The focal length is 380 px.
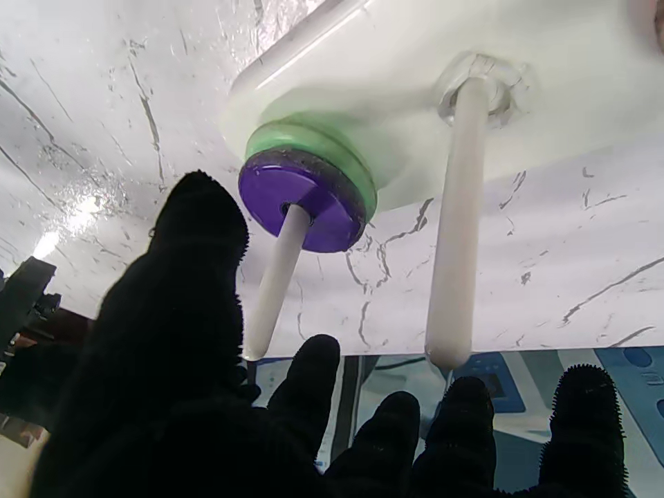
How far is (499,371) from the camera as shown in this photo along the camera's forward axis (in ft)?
1.693

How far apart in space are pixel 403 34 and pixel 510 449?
1.613ft

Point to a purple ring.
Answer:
(301, 208)

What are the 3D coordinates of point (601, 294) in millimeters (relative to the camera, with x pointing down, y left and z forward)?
(27, -161, 214)

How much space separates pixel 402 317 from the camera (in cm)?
32.9

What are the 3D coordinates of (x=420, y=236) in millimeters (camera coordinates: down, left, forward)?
(-7, -51, 216)

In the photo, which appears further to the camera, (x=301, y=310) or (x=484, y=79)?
(x=301, y=310)

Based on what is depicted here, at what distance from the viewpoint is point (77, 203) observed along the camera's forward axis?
303mm

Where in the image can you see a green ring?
(324, 149)

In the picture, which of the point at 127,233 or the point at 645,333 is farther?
the point at 127,233

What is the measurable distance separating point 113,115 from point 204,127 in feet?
0.167

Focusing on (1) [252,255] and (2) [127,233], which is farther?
(2) [127,233]

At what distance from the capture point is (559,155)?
0.133 metres

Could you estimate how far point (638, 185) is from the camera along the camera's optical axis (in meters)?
0.144

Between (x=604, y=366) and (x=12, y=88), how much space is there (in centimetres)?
58.3

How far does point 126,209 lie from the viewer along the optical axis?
0.288 metres

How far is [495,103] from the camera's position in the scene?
11.7 centimetres

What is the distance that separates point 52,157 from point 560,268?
12.52 inches

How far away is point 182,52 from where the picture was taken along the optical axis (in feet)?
0.505
